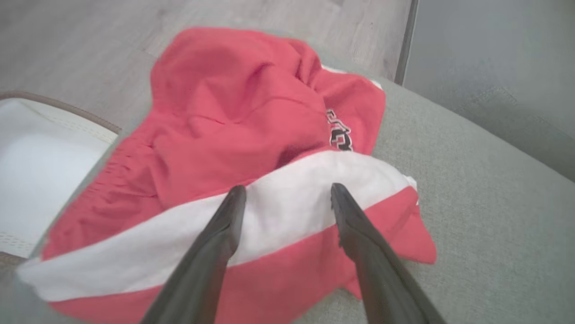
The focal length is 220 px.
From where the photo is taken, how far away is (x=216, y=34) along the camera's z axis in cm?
14.4

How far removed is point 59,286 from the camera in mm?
98

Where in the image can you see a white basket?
[40, 180]

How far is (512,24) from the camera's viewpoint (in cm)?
43.4

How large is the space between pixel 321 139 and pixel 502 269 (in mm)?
206

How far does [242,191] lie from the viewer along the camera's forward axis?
0.098 meters

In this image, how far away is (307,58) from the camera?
0.510ft

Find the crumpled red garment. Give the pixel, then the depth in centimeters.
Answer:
[233,112], 13.2 centimeters

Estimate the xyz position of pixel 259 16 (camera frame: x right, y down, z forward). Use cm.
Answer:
(-10.0, -55.1, 77.1)

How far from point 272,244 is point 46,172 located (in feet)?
1.692

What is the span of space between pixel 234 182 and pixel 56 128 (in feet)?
1.751

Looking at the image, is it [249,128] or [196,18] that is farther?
[196,18]

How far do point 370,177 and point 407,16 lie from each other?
48.88 inches

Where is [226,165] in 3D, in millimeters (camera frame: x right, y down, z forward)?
(-30, -3, 108)

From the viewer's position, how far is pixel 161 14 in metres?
0.685

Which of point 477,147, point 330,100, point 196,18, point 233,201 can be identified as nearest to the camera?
point 233,201

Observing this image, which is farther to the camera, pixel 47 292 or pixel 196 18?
pixel 196 18

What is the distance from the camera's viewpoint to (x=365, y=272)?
0.070 m

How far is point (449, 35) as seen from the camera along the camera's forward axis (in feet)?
1.673
